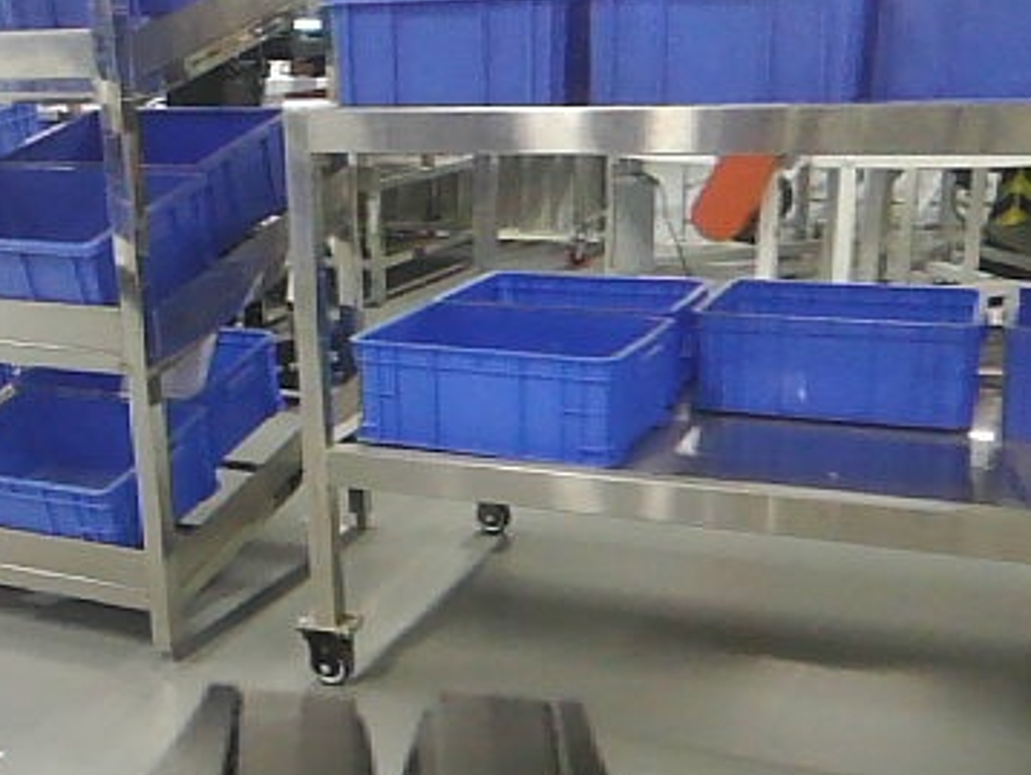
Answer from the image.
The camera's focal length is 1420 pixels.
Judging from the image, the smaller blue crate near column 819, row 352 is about 36.2 centimeters long.
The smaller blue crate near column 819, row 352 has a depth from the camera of 196.4 centimeters.
